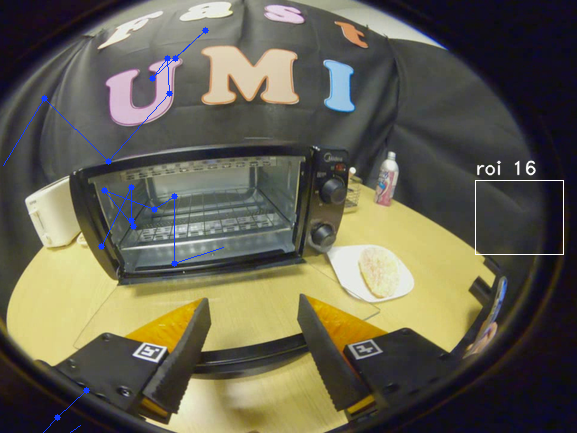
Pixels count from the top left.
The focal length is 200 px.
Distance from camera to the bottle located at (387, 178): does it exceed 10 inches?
Yep

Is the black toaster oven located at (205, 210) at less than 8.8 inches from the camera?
Nope

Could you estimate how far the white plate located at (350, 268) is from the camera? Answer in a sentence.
From the look of it, the white plate located at (350, 268) is 11.8 inches from the camera.

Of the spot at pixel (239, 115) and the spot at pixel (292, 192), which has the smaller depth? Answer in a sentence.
Between the spot at pixel (239, 115) and the spot at pixel (292, 192), the one closer to the camera is the spot at pixel (292, 192).

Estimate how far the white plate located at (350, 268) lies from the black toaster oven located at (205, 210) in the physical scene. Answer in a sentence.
The direct distance between the black toaster oven located at (205, 210) and the white plate located at (350, 268) works out to 11.7 inches.

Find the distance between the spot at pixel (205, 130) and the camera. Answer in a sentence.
The spot at pixel (205, 130) has a depth from the camera of 22.1 inches.

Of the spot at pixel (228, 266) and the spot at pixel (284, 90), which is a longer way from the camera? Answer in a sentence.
Between the spot at pixel (228, 266) and the spot at pixel (284, 90), the object deeper in the scene is the spot at pixel (284, 90).

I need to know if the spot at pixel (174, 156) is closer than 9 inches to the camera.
Yep

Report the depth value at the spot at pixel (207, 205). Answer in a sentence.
The spot at pixel (207, 205) is at a depth of 15.1 inches.

